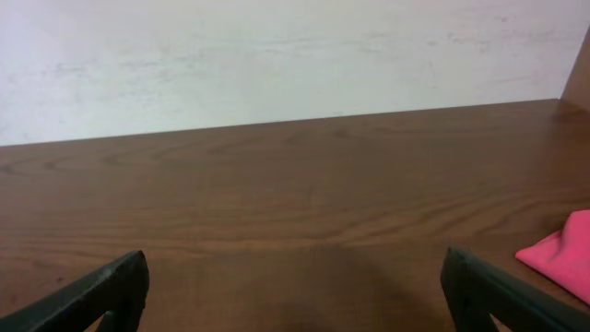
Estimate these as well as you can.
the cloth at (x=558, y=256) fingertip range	0.292 metres
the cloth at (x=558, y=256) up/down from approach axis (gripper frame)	0.112 metres down
